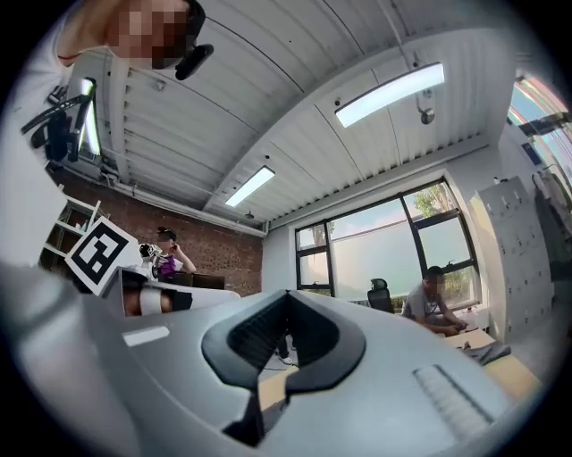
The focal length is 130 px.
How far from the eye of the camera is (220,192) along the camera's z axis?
2.18 m

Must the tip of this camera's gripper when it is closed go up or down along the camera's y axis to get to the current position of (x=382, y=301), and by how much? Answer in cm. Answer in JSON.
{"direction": "down", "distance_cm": 91.5}

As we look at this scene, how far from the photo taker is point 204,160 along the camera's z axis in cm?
172.1

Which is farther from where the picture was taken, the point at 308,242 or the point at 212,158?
the point at 308,242

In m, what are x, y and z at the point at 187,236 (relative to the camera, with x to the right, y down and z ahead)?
(-2.252, 0.261, 2.525)

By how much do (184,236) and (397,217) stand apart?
13.958 ft

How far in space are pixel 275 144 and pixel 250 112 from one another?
1.686 ft

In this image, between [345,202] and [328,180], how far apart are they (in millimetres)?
566

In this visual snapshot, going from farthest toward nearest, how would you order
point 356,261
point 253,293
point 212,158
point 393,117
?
point 253,293 → point 356,261 → point 212,158 → point 393,117

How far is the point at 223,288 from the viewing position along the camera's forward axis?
48.76 inches

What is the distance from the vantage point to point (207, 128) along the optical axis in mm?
1277

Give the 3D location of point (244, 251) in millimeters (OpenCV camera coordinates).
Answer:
(-1233, 708, 3489)

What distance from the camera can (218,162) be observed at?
1.81 metres

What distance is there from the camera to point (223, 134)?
139.7cm

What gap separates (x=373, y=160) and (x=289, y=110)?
4.964ft

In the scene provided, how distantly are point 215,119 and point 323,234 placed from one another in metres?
2.86

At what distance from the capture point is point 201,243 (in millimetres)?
2727

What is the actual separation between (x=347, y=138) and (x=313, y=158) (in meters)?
0.55

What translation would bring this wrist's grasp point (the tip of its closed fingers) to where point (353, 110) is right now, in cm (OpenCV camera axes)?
(54.9, -104.1, 77.6)

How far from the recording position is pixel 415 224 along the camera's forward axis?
1.78m

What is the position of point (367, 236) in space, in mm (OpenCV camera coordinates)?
(1477, 228, 2356)

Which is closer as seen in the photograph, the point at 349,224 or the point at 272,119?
the point at 272,119

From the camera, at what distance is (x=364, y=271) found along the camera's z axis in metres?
2.22

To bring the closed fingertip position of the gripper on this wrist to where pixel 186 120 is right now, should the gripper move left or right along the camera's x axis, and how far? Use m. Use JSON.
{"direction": "left", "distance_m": 1.226}

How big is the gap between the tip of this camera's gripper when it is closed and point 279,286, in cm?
333.0

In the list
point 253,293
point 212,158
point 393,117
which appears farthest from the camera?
point 253,293

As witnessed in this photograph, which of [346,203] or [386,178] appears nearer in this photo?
[386,178]
